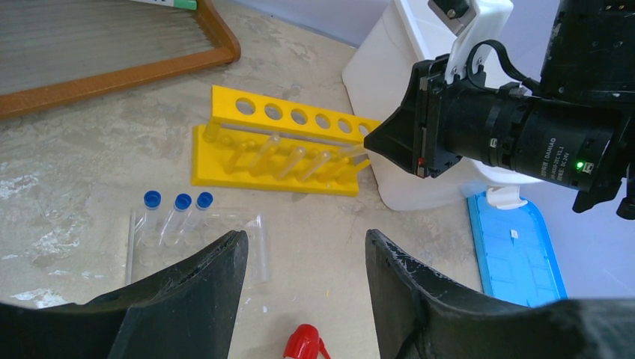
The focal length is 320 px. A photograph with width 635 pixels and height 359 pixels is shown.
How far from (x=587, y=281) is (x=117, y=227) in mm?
829

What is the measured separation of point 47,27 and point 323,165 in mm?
353

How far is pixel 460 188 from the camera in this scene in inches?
17.64

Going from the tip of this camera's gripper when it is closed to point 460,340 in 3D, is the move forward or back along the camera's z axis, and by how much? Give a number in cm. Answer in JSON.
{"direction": "back", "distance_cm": 9.8}

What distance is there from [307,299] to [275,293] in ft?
0.135

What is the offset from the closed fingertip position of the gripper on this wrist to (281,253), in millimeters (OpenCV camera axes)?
(-42, 62, 247)

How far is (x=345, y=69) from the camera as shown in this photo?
57.1cm

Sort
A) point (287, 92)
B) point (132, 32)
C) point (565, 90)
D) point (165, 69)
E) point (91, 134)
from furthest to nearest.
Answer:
1. point (287, 92)
2. point (132, 32)
3. point (165, 69)
4. point (91, 134)
5. point (565, 90)

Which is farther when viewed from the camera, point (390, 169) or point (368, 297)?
point (390, 169)

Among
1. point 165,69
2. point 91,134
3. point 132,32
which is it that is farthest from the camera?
point 132,32

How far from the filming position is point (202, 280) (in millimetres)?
90

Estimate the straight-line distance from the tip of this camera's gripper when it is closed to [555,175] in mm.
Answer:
177

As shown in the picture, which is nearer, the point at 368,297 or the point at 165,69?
the point at 165,69

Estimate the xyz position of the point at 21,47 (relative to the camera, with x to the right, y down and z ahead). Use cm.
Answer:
(-31.6, -14.2, 33.6)

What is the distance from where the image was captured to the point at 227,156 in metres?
0.394

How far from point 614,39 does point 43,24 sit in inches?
20.09

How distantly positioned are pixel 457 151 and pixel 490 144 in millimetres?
33

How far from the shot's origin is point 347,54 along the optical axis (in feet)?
2.035

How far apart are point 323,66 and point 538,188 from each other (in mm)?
568

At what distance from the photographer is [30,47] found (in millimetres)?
340

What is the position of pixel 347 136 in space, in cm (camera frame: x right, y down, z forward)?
(3.2, -5.7, 40.0)

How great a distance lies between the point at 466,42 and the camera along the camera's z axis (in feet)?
0.762

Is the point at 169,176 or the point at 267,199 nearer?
the point at 169,176

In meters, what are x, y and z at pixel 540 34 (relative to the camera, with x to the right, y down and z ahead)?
(0.497, -0.339, 0.726)

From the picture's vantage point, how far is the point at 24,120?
1.029ft

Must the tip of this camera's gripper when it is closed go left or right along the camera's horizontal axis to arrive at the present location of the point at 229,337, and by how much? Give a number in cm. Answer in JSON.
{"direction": "left", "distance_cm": 2.7}

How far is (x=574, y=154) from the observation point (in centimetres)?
19.8
